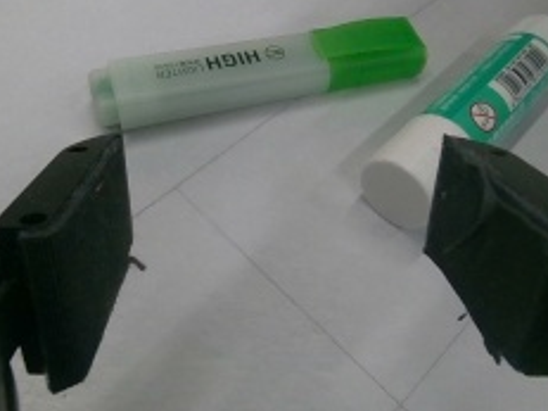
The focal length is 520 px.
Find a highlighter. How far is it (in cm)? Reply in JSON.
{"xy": [255, 67], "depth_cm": 17.6}
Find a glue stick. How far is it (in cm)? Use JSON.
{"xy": [461, 115], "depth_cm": 15.5}
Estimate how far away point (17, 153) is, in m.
0.169
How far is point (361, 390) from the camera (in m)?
0.138
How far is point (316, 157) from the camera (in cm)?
17.5
